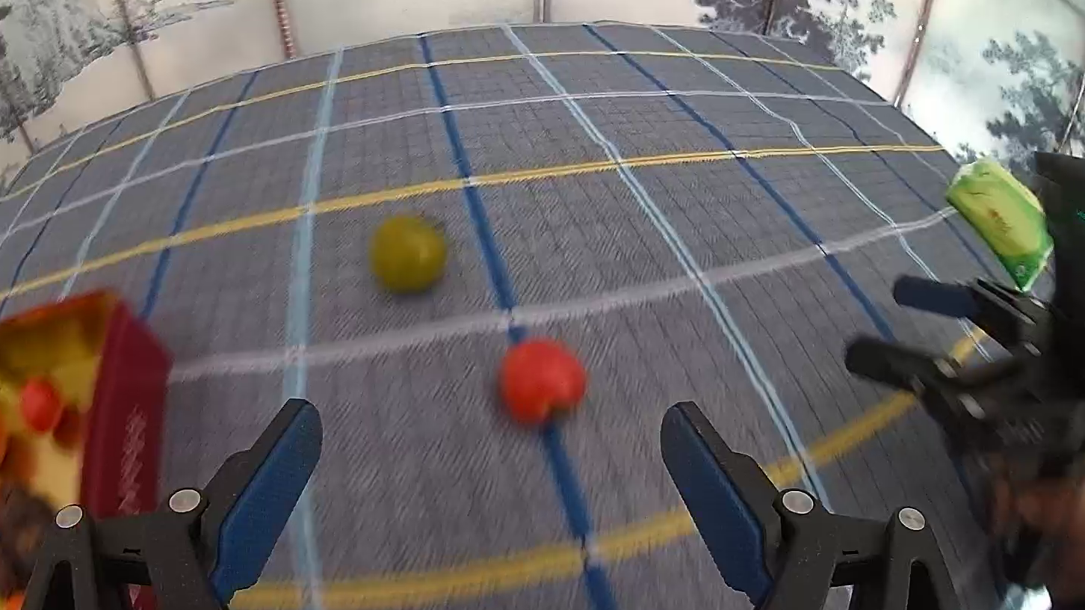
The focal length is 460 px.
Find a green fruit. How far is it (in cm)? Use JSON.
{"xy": [406, 244], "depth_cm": 20.9}
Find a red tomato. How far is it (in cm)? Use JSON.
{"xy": [543, 378], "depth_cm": 16.3}
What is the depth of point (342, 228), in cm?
26.2
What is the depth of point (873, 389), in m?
0.172
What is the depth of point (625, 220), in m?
0.261
